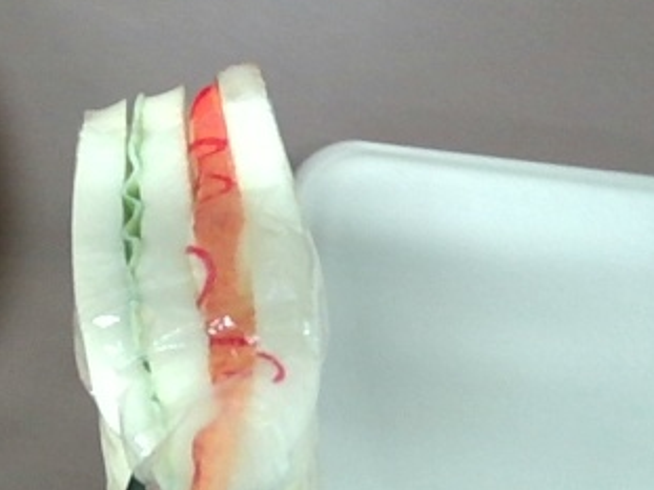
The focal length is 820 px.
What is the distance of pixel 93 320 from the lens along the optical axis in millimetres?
154

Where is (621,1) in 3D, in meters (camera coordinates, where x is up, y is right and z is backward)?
(0.117, 0.141, -0.403)

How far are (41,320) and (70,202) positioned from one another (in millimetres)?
66

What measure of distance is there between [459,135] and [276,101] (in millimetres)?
93

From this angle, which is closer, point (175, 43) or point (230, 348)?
point (230, 348)

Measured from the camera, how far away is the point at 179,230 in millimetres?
161

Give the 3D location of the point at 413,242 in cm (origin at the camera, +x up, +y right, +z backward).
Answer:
(0.1, 4.3, -41.9)

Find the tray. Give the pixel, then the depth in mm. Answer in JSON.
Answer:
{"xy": [640, 388], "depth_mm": 437}

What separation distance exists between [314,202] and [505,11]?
0.13 meters

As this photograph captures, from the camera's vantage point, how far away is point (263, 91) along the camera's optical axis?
185 millimetres

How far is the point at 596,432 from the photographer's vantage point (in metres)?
0.44

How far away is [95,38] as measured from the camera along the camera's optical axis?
1.302 ft

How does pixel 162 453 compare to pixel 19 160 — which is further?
pixel 19 160

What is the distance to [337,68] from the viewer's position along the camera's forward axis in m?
0.40

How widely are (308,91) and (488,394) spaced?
18.4 centimetres

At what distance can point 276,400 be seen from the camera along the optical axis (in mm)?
143

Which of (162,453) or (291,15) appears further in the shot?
(291,15)

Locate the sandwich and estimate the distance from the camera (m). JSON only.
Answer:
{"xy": [194, 303], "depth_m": 0.152}

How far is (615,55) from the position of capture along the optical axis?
407mm
